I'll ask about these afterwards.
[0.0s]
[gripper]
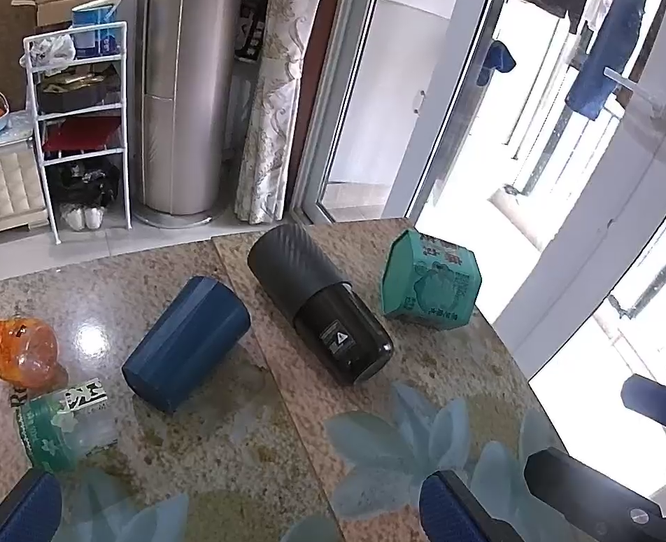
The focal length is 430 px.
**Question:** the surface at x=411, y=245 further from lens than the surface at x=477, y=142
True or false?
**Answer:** false

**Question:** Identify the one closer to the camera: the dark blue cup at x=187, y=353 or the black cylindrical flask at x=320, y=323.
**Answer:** dark blue cup

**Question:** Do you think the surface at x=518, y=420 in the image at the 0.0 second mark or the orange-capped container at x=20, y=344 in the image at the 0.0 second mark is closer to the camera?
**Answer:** orange-capped container at x=20, y=344 in the image at the 0.0 second mark

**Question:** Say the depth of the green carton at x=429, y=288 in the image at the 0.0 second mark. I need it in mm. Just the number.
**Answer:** 467

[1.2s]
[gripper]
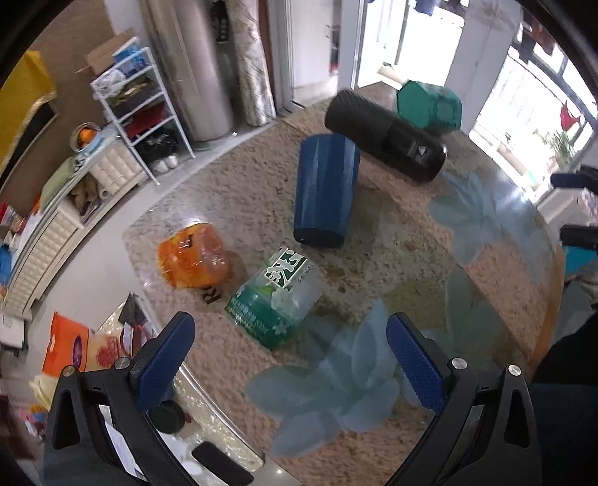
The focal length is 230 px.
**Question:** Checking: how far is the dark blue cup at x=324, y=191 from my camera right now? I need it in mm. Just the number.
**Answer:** 222

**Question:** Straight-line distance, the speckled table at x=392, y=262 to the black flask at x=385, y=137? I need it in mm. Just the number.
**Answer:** 165

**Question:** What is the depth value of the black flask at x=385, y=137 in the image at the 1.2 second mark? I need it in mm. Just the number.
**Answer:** 263

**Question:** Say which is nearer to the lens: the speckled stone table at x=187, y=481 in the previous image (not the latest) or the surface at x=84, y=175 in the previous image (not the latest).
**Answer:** speckled stone table at x=187, y=481 in the previous image (not the latest)

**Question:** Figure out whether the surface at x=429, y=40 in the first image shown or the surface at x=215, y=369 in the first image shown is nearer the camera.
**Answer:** surface at x=215, y=369 in the first image shown

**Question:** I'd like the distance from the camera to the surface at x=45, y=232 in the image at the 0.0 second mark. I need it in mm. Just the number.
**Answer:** 1467

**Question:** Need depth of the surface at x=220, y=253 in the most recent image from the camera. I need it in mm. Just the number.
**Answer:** 237

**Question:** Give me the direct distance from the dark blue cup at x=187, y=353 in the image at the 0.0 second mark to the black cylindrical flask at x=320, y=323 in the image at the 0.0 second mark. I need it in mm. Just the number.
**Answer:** 130

